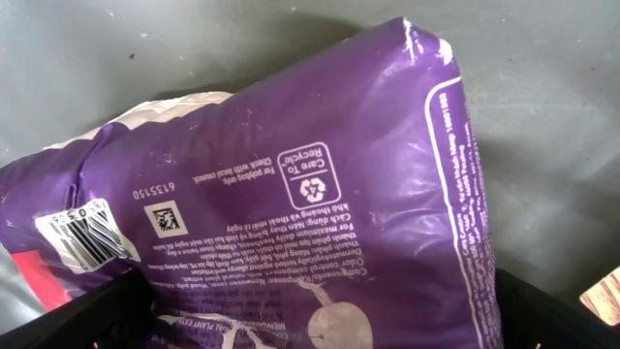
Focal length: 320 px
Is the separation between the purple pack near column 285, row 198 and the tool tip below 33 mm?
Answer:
no
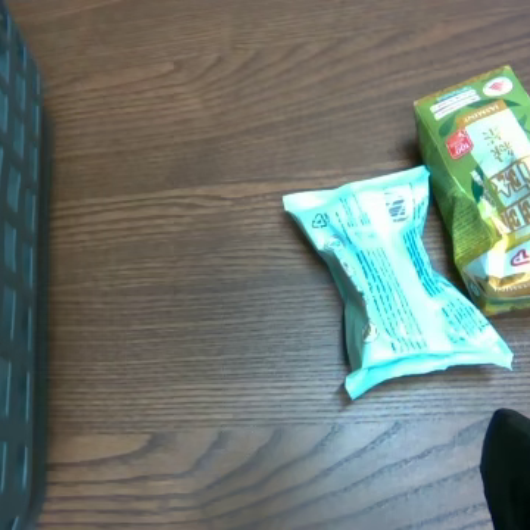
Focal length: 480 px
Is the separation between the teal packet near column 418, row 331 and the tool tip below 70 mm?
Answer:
no
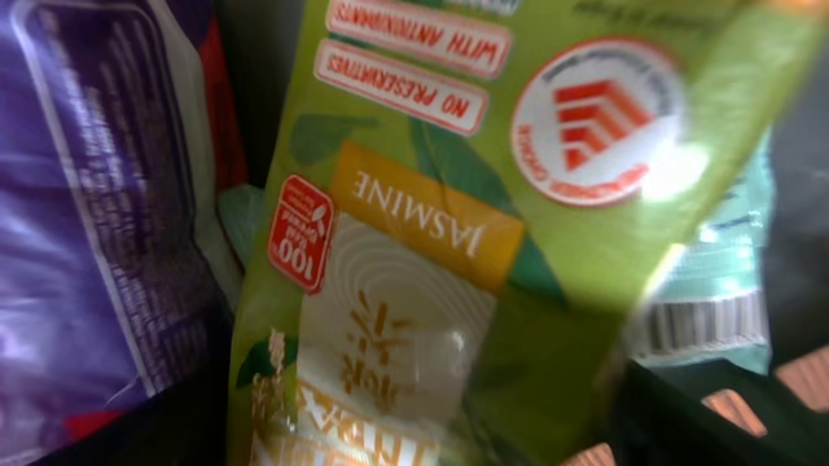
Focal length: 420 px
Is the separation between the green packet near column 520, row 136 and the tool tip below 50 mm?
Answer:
no
